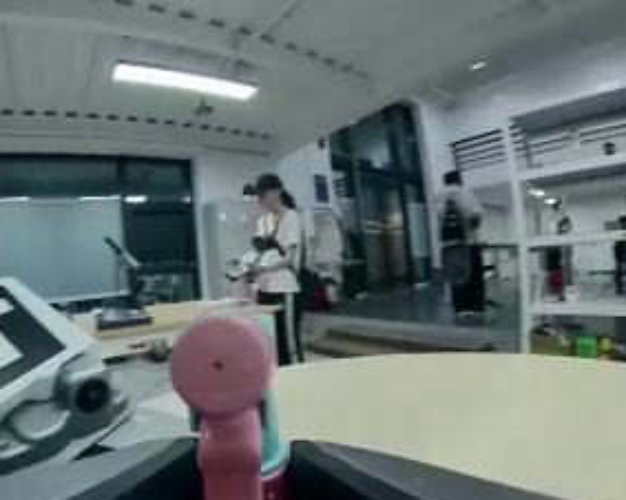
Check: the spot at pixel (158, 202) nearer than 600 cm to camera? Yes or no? yes
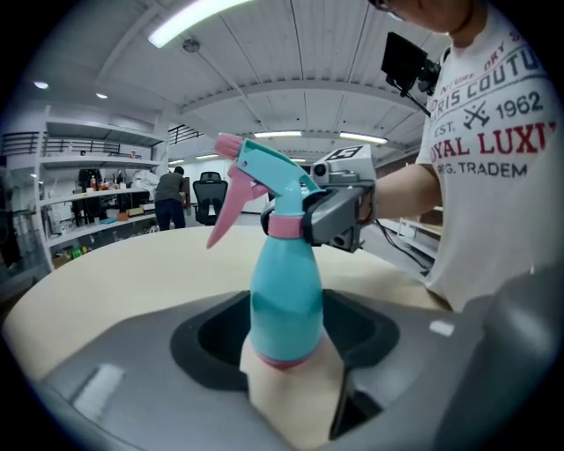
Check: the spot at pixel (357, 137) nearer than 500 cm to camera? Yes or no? yes
